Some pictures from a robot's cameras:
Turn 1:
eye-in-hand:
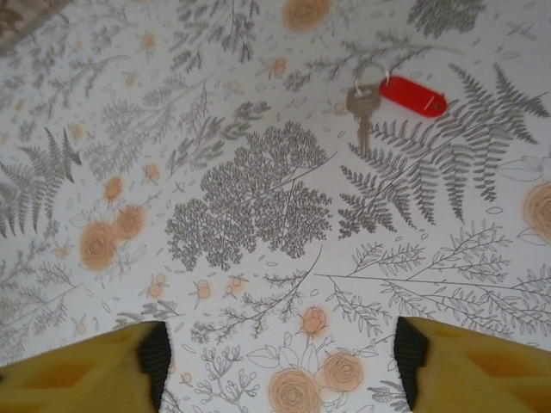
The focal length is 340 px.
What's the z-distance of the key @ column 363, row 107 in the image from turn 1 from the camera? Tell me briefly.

About 25 cm from the camera.

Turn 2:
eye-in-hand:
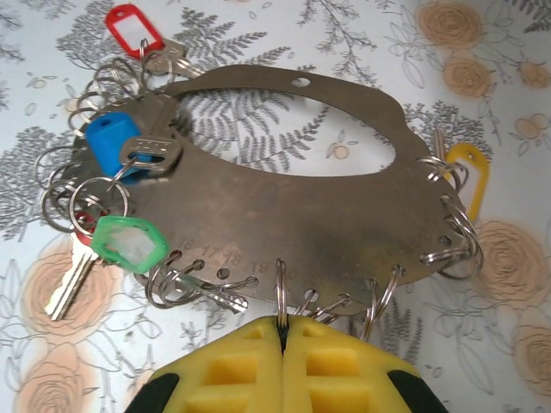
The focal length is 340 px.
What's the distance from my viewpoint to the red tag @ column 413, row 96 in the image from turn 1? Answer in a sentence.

It's 24 cm away.

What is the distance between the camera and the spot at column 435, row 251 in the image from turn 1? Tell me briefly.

23 cm or so.

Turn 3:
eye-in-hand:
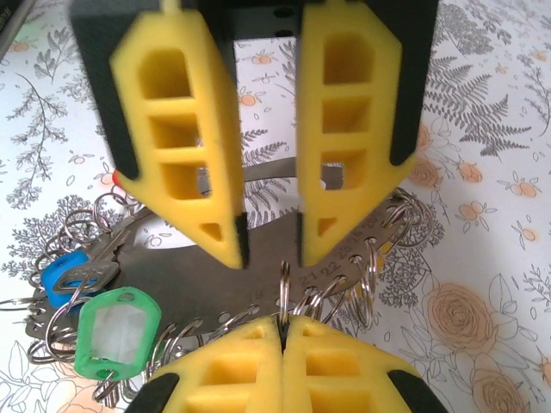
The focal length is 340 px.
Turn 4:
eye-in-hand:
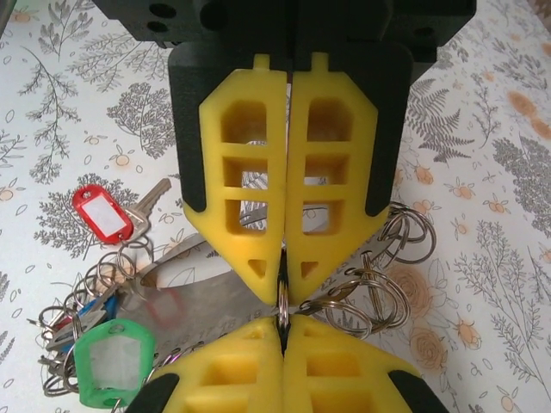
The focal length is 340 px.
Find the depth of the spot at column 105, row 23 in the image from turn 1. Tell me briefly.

Maybe 35 cm.

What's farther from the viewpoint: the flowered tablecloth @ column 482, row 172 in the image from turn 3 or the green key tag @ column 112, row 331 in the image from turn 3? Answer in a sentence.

The flowered tablecloth is farther.

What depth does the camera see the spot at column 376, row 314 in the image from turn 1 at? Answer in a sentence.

It's about 23 cm away.

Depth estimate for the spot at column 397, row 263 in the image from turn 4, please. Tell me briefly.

26 cm or so.

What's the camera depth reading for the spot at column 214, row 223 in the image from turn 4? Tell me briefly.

Roughly 8 cm from the viewpoint.

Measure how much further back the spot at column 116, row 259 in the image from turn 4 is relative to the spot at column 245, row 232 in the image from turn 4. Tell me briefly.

Just about 12 cm.

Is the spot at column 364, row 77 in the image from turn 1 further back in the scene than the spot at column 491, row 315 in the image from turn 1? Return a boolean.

True

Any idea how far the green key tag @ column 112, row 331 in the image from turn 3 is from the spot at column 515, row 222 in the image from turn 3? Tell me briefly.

About 25 cm, straight-line.

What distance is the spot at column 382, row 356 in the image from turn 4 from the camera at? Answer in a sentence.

Its depth is about 7 cm.

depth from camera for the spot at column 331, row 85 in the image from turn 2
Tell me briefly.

17 cm, roughly.

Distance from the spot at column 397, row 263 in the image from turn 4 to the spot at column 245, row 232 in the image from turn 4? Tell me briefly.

Close to 20 cm.

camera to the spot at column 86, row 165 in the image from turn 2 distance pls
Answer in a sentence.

That's 15 cm.

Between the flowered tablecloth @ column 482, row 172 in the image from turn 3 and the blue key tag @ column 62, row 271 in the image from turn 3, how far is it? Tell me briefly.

Best guess: 28 cm.

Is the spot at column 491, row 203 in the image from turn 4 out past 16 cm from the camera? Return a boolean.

True

